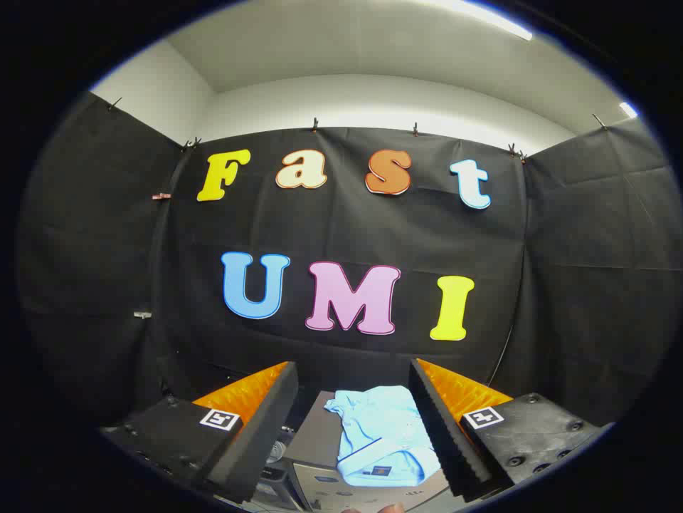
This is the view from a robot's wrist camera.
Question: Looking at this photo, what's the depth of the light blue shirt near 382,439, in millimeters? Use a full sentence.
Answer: The range from the camera to the light blue shirt near 382,439 is 294 mm.

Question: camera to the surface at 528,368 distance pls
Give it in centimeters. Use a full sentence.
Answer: The surface at 528,368 lies at roughly 59.3 cm from the camera.

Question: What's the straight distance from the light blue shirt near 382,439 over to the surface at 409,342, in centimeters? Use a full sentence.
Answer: Taking depth into account, the light blue shirt near 382,439 and the surface at 409,342 are 56.4 cm apart.

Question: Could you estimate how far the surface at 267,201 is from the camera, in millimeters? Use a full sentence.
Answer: The range from the camera to the surface at 267,201 is 1007 mm.

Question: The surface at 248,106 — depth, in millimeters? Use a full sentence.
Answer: The distance from the camera to the surface at 248,106 is 1231 mm.

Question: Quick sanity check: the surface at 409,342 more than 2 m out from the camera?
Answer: No

